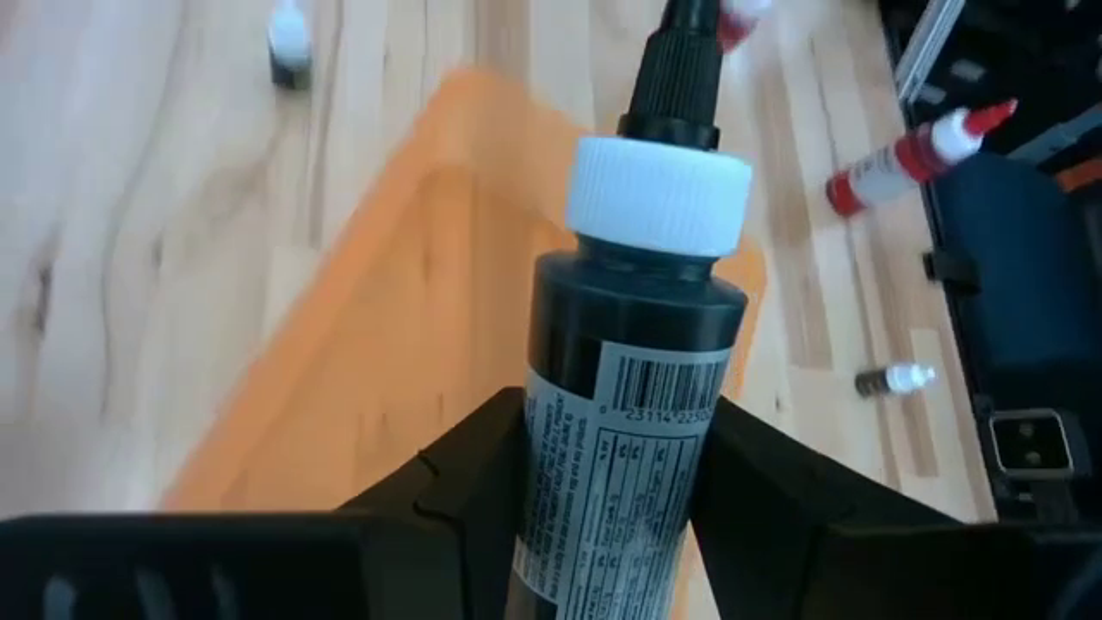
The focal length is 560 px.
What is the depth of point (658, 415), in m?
0.081
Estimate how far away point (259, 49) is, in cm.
28.7
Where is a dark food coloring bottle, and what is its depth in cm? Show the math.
Position in the image: (637, 317)
Edges: (534, 302), (742, 319)
Size in pixels = sqrt((742 - 534)**2 + (319 - 302)**2) = 209 px
True size ~ 3.1 cm
Depth = focal length * true size / size in pixels = 560 * 3.1 / 209 = 8.3 cm
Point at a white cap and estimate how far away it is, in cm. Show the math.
Position in the image: (660, 195)
Edges: (572, 182), (745, 212)
Size in pixels = sqrt((745 - 572)**2 + (212 - 182)**2) = 176 px
True size ~ 2.6 cm
Depth = focal length * true size / size in pixels = 560 * 2.6 / 176 = 8.3 cm
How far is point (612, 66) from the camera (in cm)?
38.5
